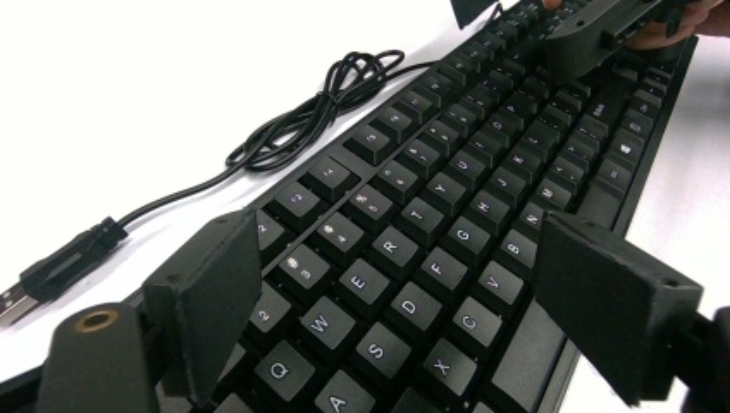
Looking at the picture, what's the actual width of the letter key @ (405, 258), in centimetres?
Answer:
Around 1.5 centimetres
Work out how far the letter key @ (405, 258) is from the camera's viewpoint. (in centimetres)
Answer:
Around 13.8 centimetres
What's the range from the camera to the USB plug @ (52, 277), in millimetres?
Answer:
Around 129 millimetres
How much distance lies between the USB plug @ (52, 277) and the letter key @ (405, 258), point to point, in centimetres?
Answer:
Around 12.4 centimetres
